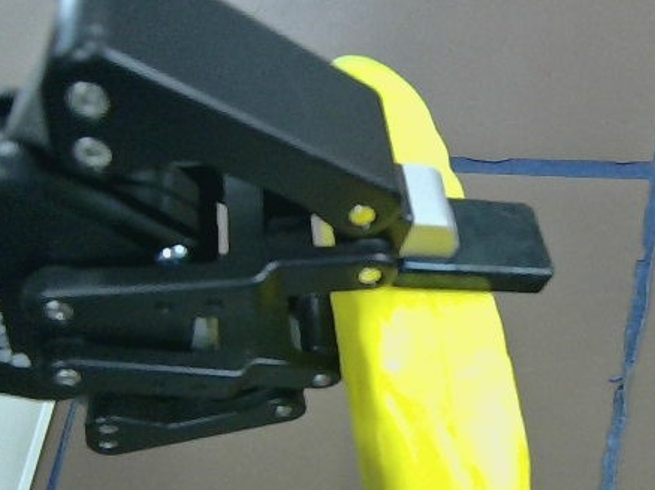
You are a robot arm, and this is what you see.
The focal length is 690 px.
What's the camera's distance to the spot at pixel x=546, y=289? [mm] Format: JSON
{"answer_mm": 364}
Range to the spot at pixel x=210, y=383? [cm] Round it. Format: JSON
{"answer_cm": 16}
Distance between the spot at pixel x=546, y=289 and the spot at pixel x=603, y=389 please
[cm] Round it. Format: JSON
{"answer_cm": 6}
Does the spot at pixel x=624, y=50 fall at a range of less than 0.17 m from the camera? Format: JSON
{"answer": false}
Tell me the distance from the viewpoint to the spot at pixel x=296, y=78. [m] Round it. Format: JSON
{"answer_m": 0.13}
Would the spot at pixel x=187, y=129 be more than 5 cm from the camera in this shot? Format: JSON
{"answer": true}
